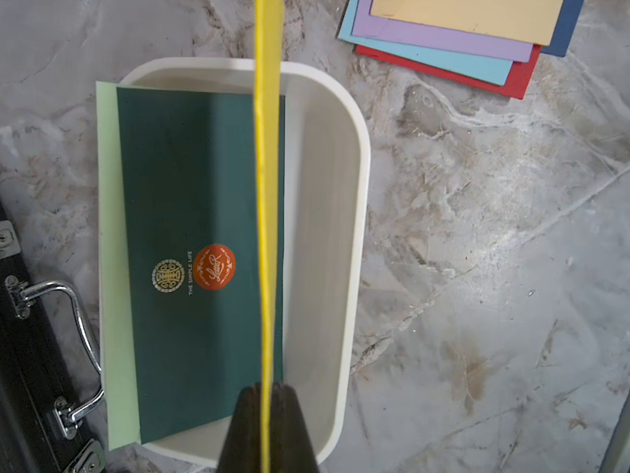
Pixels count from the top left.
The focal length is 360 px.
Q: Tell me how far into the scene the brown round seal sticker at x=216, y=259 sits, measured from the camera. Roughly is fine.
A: Looks like 10 inches.
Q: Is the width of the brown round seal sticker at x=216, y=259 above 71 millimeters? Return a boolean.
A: false
